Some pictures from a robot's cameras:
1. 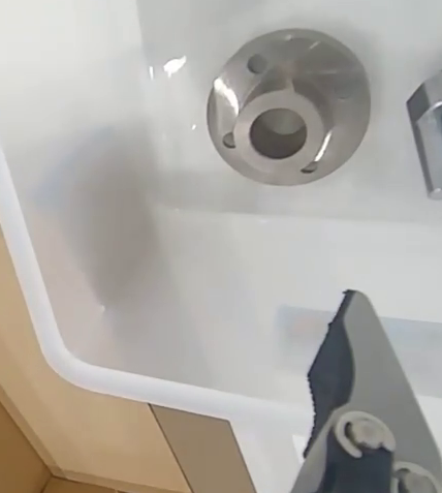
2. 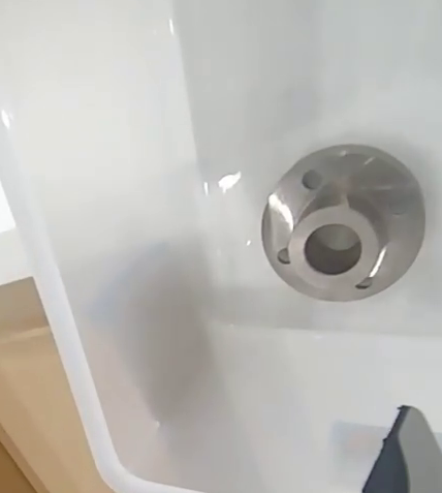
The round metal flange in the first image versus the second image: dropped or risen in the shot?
risen
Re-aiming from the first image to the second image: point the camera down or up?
up
